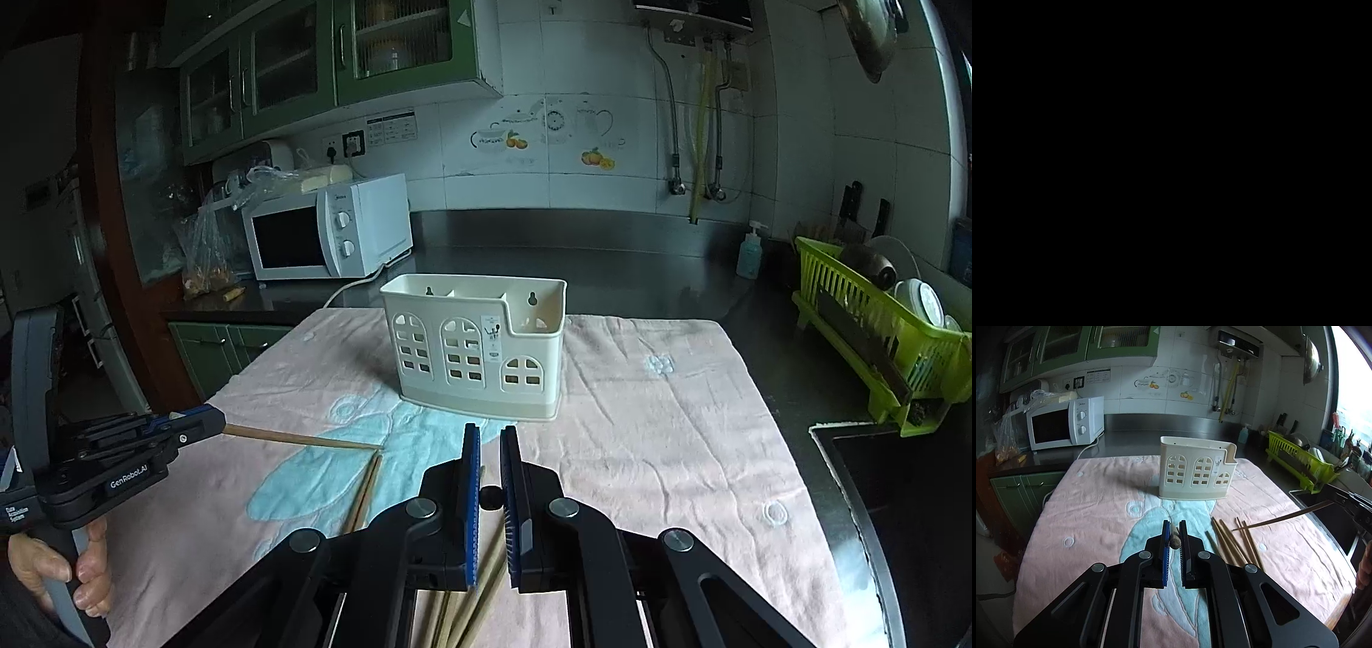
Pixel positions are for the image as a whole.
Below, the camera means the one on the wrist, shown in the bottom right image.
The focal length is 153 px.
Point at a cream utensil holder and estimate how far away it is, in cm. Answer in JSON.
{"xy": [1196, 470], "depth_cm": 34.9}
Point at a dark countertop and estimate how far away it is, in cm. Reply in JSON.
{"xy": [1149, 435], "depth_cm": 91.1}
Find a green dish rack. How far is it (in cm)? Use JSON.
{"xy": [1298, 460], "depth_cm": 59.2}
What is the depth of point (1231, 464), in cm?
35.7
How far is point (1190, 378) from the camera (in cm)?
90.0
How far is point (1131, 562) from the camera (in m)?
0.072
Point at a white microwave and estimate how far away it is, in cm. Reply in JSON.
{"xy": [1065, 425], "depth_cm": 58.1}
